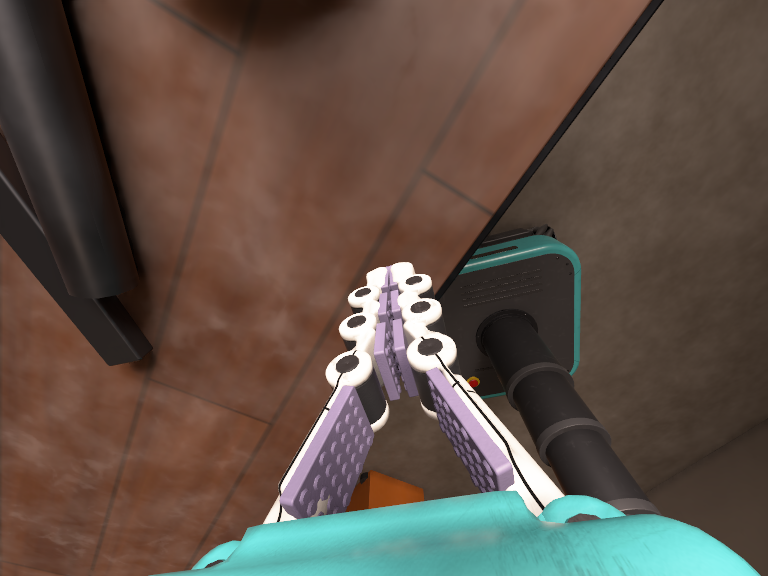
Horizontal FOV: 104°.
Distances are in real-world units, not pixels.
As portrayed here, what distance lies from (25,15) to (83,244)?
0.09 meters

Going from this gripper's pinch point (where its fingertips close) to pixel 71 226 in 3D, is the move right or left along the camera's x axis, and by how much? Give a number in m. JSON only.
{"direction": "left", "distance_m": 0.157}

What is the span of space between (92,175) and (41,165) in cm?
1.6

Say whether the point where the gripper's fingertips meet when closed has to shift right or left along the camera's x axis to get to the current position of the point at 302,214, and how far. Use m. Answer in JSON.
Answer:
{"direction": "left", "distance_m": 0.052}

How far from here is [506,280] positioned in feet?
2.93

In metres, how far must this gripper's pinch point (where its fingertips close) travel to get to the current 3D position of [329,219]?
0.06

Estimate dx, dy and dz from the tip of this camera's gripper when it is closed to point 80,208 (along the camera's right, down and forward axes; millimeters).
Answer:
(-152, -44, -4)

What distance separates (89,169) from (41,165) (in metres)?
0.01

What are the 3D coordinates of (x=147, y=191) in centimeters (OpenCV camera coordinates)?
(-13.2, -5.4, 16.8)

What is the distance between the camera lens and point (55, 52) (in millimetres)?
125

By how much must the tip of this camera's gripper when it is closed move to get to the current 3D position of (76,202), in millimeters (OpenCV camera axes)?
(-152, -46, -6)

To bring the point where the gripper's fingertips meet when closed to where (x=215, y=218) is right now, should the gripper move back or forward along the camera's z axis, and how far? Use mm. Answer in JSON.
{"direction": "forward", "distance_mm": 25}

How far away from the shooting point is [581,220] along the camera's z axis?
41.33 inches

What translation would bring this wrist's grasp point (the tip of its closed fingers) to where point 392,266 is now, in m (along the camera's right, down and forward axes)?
(-0.001, -0.016, 0.005)

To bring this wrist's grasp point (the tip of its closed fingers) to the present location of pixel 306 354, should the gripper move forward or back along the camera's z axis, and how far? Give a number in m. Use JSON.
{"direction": "forward", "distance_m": 0.068}

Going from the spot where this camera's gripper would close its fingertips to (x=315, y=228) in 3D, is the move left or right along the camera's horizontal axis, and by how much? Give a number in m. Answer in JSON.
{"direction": "left", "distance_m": 0.045}

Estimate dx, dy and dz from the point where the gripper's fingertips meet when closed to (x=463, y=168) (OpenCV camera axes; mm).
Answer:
(37, -69, 11)

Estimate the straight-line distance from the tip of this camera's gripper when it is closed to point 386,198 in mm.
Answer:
58

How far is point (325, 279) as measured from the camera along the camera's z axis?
7.51 inches

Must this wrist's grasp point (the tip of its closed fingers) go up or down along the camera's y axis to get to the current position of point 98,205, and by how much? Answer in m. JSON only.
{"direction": "up", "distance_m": 0.047}
